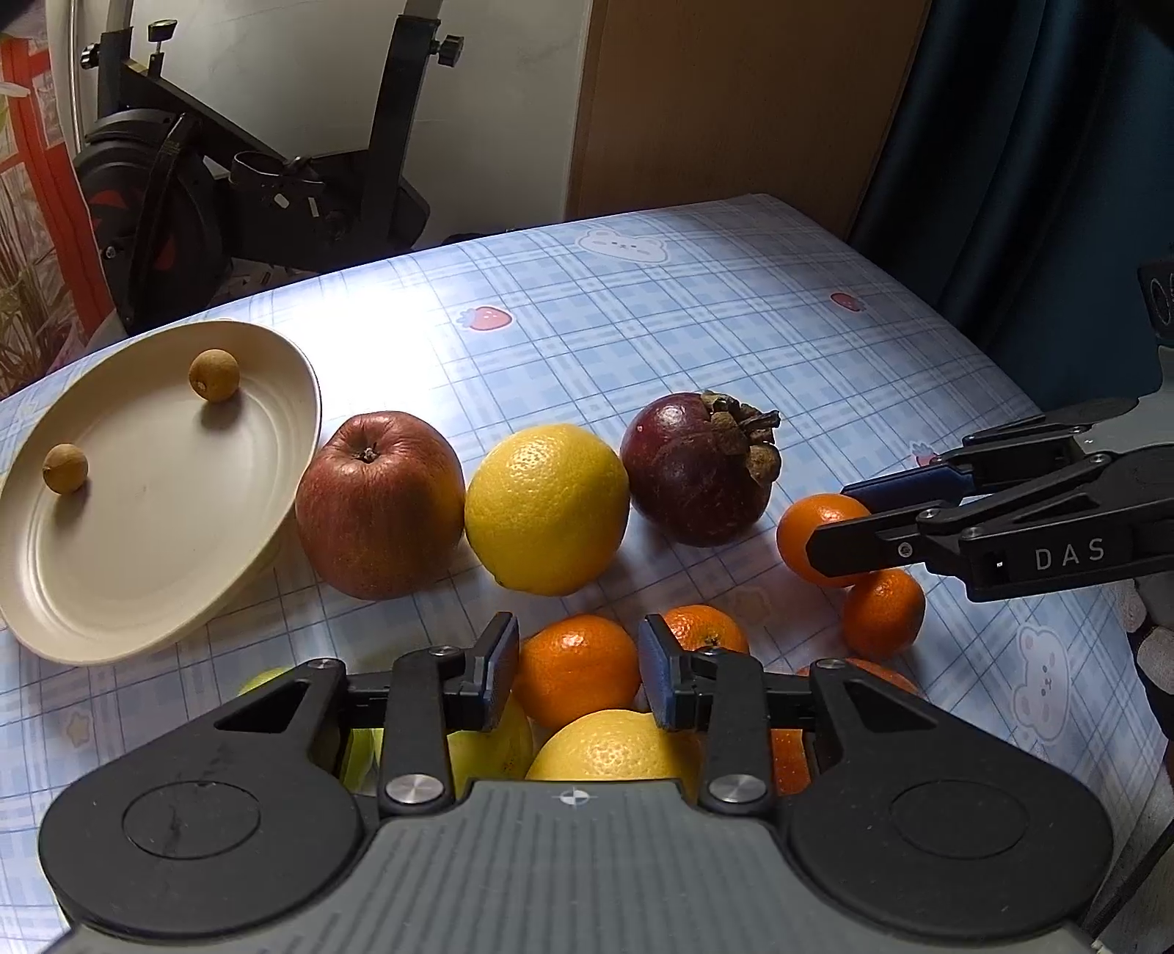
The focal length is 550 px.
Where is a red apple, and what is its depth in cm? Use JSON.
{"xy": [381, 494], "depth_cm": 15.7}
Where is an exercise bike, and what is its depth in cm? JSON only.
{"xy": [169, 223], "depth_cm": 71.5}
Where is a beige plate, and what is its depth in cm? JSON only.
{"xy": [108, 571], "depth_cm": 17.3}
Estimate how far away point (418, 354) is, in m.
0.275
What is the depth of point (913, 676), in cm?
19.3
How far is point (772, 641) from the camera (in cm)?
19.9
